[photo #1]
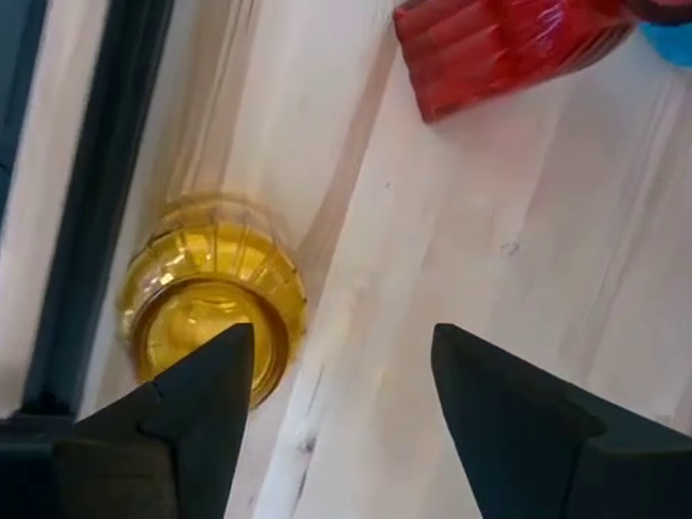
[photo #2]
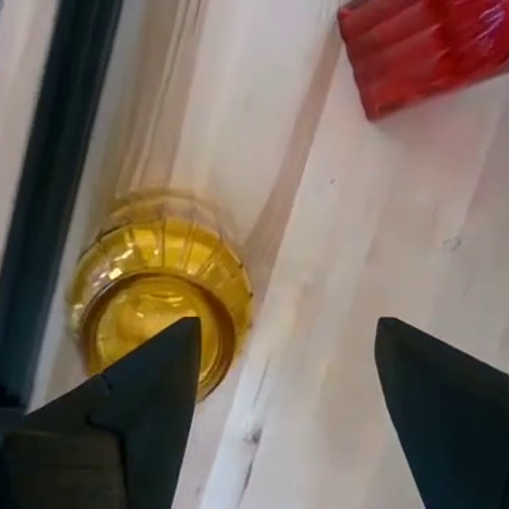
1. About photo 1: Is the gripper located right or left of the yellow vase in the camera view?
right
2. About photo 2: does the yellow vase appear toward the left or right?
left
